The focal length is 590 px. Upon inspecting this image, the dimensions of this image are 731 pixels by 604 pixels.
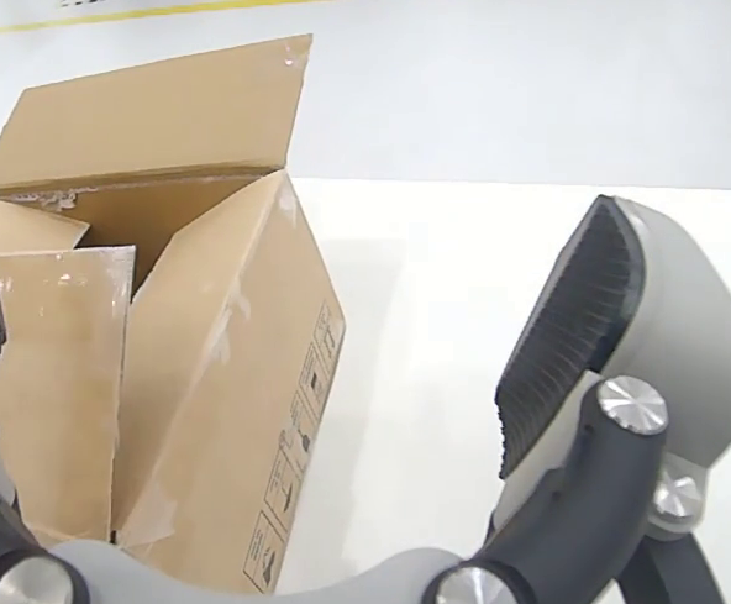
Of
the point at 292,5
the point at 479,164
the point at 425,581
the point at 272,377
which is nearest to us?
the point at 425,581

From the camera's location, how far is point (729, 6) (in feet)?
5.610

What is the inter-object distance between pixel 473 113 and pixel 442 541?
143.5cm

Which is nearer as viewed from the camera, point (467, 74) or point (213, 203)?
point (213, 203)

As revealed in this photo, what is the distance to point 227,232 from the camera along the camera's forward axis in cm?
34.9

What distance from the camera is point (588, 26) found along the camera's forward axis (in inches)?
70.56

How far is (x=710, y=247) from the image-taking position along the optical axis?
460 millimetres

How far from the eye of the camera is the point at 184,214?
0.407 m

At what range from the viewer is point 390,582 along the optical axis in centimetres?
7.4

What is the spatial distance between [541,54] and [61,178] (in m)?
1.638

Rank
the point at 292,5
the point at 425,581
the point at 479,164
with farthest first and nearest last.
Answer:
the point at 292,5, the point at 479,164, the point at 425,581

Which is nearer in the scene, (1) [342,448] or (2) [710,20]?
(1) [342,448]

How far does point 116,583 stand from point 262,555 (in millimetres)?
311

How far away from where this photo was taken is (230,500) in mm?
322

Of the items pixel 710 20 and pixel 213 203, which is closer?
pixel 213 203

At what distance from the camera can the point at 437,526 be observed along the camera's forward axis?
15.27 inches

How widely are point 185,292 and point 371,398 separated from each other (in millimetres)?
170

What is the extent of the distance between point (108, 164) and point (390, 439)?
27.3 centimetres

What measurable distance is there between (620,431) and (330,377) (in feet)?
1.249

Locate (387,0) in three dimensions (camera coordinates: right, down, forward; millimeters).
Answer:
(106, -1109, 2176)

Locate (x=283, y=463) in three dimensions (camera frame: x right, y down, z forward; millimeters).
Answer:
(-50, 98, 384)

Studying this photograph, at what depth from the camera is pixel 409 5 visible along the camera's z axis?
211.4 cm

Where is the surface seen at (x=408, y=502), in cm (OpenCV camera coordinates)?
(2.3, 11.9, 40.0)
